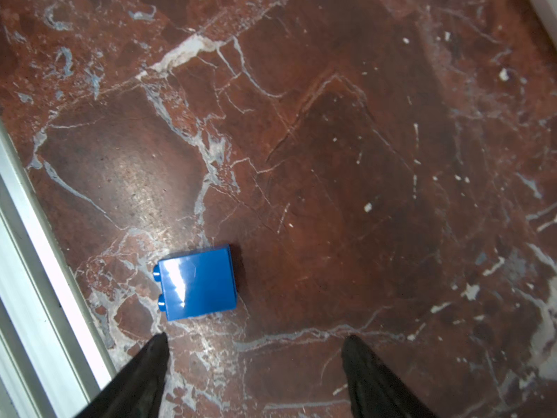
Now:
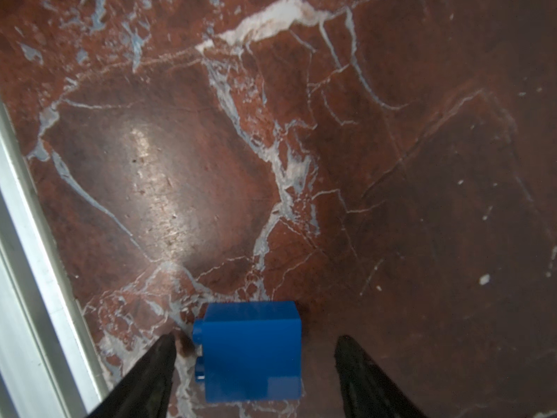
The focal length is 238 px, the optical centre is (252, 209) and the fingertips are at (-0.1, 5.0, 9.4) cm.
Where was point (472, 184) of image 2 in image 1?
[343, 140]
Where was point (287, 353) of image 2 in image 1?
[222, 275]
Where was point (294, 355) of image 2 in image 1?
[228, 275]
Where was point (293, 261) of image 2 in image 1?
[224, 214]
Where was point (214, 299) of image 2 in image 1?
[170, 251]
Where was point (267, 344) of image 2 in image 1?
[206, 270]
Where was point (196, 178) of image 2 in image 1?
[146, 164]
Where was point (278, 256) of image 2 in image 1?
[212, 212]
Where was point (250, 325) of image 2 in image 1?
[192, 258]
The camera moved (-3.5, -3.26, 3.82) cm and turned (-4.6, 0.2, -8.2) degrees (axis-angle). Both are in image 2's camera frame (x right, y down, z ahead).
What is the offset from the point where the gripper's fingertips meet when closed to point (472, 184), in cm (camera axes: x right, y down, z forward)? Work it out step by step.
Match in image 1: (343, 140)
Lens distortion: small
Corrected for the turn = (343, 140) rotated by (4.6, -0.2, 8.2) degrees = (355, 133)
Parallax in x = 355 − 472 = -117 px
Pixels from centre = 355 − 252 = 103 px
Depth = (focal length × move right − pixels from centre × move ahead) / parallax = (238 × (-3.5) − 103 × 3.82) / (-117) = (-833 − 393.46) / (-117) = -1226.46 / (-117) = 10.5 cm
Right of the camera = (x − centre x) × depth / focal length = (472 − 252) × 10.5 / 238 = 9.7 cm
Down from the camera = (y − centre y) × depth / focal length = (184 − 209) × 10.5 / 238 = -1.1 cm
Offset = (right, down, depth) − fingertips = (9.7, -1.1, 10.5) − (-0.1, 5.0, 9.4) = (9.8, -6.1, 1.1) cm
If I closed now, would that point be between the fingertips? no
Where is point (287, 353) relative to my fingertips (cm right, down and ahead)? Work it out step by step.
Match in image 1: (222, 275)
Lens distortion: small
Corrected for the turn = (222, 275) rotated by (4.6, -0.2, 8.2) degrees = (214, 250)
Parallax in y = 250 − 353 = -103 px
Pixels from centre = 250 − 209 = 41 px
Depth = (focal length × move down − pixels from centre × move ahead) / parallax = (238 × (-3.26) − 41 × 3.82) / (-103) = (-775.88 − 156.62) / (-103) = -932.5 / (-103) = 9.1 cm
Right of the camera ≈ 1.4 cm
Down from the camera ≈ 5.2 cm
Offset = (right, down, depth) − fingertips = (1.4, 5.2, 9.1) − (-0.1, 5.0, 9.4) = (1.5, 0.2, -0.3) cm
If I closed now, would that point be between the fingertips? yes
